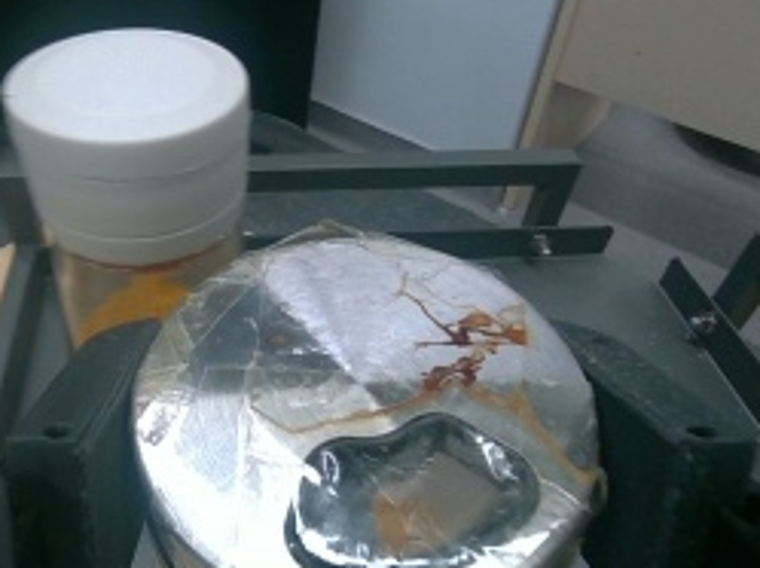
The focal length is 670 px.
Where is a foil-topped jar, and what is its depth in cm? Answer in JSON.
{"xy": [367, 413], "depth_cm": 7.4}
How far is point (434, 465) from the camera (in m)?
0.071
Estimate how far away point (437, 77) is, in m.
1.709
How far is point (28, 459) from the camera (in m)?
0.070
